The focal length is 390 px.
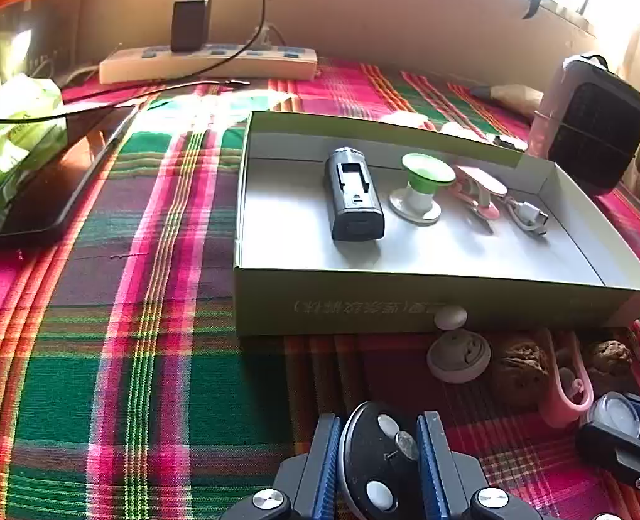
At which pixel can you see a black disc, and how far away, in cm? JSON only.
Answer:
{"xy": [385, 471], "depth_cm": 9.5}

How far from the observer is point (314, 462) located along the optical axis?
87 millimetres

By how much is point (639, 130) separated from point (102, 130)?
47.2 centimetres

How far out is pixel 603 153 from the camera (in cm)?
29.6

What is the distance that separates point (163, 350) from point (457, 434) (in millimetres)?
119

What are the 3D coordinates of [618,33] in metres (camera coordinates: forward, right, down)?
(0.492, 0.539, -0.485)

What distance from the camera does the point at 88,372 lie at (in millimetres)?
128

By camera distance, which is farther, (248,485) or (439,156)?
(439,156)

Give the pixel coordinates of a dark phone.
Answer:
(33,195)

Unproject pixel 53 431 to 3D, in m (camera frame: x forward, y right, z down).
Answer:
(0.107, -0.102, 0.056)

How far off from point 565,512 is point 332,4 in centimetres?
62.1

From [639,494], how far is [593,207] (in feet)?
0.657

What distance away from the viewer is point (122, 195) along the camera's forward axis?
0.690ft

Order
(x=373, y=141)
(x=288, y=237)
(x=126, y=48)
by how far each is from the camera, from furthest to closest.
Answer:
(x=126, y=48)
(x=373, y=141)
(x=288, y=237)

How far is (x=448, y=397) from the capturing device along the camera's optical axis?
5.55 inches

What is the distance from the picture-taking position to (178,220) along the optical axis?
0.198 m

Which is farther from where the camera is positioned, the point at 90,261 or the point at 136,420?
the point at 90,261

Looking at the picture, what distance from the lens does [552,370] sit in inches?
5.44

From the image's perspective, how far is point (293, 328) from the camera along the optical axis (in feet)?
0.484
